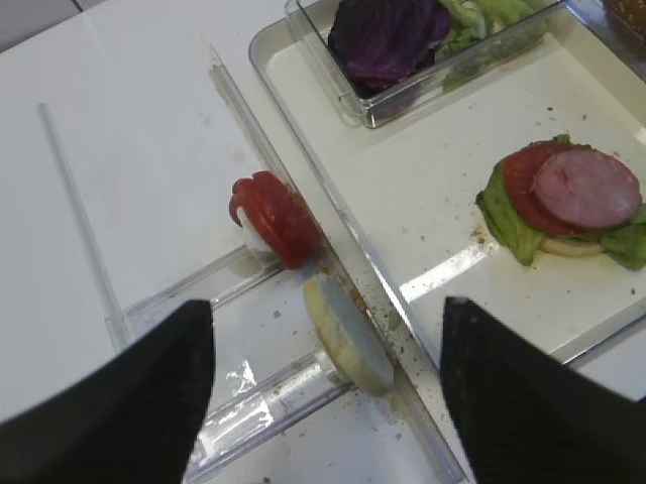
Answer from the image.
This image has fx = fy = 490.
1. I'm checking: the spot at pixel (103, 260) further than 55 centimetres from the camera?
no
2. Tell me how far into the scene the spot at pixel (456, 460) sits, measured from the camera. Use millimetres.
roughly 325 millimetres
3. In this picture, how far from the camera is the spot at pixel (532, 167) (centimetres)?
roughly 36.0 centimetres
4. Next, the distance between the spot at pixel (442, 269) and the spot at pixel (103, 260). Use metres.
roughly 0.276 metres
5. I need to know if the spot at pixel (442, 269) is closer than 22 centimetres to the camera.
no
